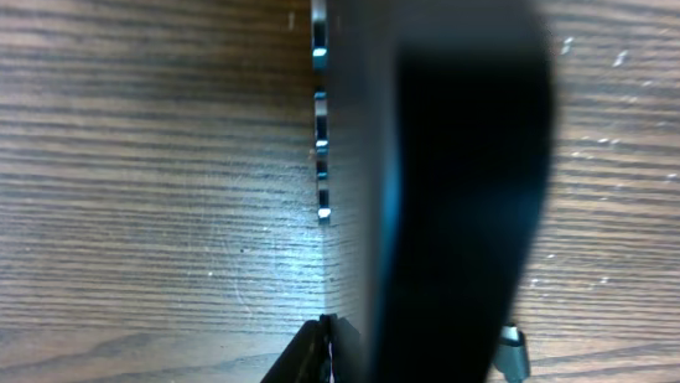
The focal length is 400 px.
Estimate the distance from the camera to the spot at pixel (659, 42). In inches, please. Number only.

3.3

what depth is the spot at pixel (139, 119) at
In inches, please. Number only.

3.8

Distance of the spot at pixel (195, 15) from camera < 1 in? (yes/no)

no

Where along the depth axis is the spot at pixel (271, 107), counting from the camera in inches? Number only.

3.7

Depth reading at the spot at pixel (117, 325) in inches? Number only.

5.4

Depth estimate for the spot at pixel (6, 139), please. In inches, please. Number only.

4.0

